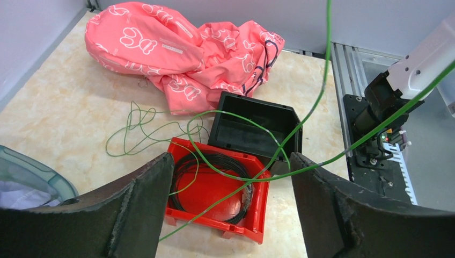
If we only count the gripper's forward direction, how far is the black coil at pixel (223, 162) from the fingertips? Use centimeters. 12.7cm
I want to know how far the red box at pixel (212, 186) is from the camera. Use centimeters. 41.8cm
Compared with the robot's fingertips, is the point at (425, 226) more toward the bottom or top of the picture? Bottom
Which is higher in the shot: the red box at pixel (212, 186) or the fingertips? The fingertips
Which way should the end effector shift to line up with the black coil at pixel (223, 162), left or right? Left
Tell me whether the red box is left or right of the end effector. Left
